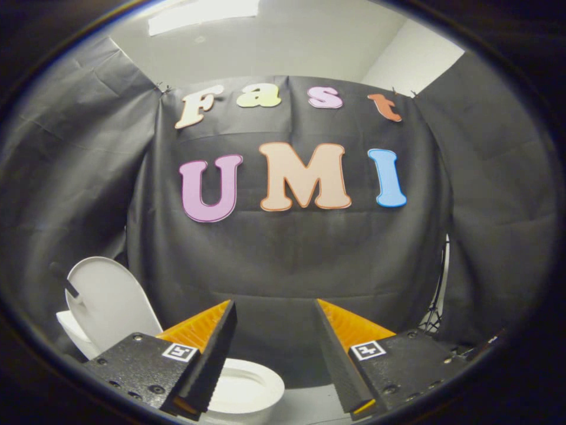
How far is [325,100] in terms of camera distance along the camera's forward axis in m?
0.763

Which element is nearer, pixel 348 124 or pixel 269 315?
pixel 269 315

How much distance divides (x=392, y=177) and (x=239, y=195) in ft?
1.997

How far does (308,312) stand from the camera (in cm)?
56.5

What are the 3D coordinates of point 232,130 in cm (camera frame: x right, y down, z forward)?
(-21.7, -41.2, 73.4)

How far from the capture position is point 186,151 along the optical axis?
2.381 feet

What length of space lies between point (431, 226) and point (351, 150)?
0.514 meters

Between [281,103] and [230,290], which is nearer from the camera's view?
[230,290]

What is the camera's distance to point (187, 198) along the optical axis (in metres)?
0.671

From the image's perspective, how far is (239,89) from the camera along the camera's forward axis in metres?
0.803

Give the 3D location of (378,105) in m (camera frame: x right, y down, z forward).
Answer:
(0.506, -0.651, 0.754)

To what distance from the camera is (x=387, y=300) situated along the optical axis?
567mm

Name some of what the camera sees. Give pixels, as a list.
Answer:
- bright light panel (203, 15)
- pale floor (305, 407)

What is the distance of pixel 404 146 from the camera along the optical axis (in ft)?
2.340

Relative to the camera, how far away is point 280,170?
2.249 ft

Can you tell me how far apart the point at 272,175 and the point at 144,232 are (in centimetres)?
59.7

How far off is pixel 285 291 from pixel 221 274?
22.9cm
